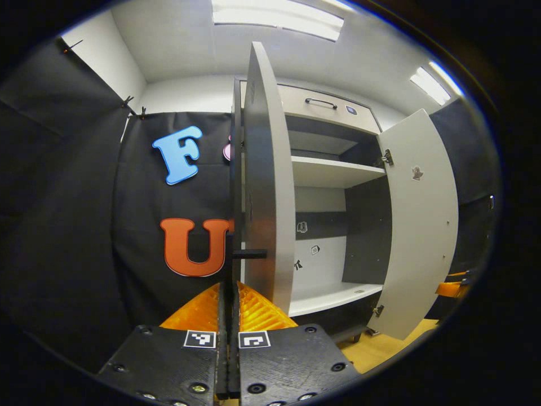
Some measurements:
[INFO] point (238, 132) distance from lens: 14.4 in
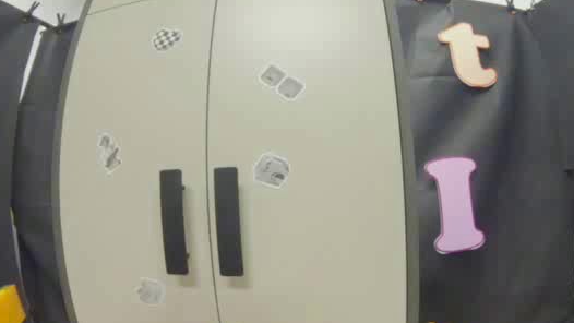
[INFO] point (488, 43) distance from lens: 39.0 in
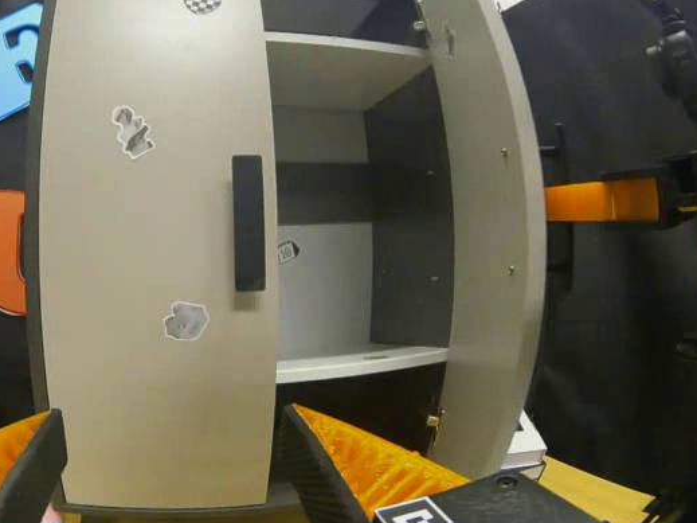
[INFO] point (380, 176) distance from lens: 30.3 in
